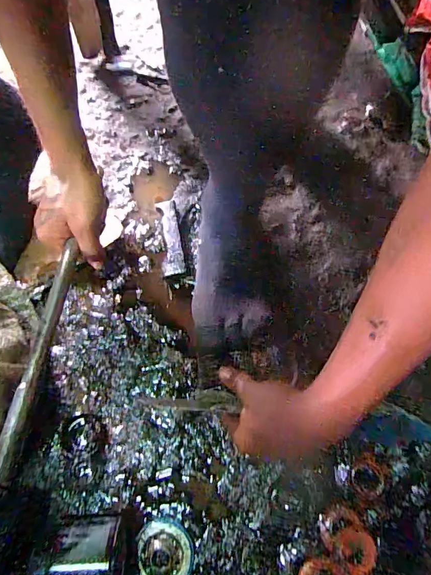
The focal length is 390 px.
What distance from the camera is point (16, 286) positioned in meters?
0.508

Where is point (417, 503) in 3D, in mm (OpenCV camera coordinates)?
(223, 239, 429)

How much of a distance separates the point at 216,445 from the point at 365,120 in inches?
20.50

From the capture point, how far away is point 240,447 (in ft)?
1.490

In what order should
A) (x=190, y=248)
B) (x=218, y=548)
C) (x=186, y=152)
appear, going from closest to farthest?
(x=218, y=548) → (x=190, y=248) → (x=186, y=152)

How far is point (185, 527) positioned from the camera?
42.1 cm

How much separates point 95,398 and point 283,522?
258 millimetres

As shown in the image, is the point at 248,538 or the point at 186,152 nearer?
the point at 248,538

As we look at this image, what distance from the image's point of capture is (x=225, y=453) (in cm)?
45.1

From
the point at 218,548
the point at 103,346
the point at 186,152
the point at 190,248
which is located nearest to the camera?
the point at 218,548

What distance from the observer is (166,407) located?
468 mm

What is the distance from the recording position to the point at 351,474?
1.461 feet

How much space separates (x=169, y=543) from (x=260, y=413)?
0.551ft

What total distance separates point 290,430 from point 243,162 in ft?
1.221

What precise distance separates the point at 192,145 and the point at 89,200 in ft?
0.859

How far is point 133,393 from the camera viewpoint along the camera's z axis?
0.476 meters

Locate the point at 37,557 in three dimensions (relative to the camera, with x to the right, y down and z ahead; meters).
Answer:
(-0.182, 0.276, 0.396)

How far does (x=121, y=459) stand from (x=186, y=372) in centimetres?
12.3

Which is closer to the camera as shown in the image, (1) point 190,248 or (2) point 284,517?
(2) point 284,517

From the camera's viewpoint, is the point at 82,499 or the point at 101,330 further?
the point at 101,330

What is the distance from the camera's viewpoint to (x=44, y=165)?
0.546 metres

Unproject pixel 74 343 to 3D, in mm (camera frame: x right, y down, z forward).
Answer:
(-181, 72, 498)

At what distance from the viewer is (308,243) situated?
1.799ft
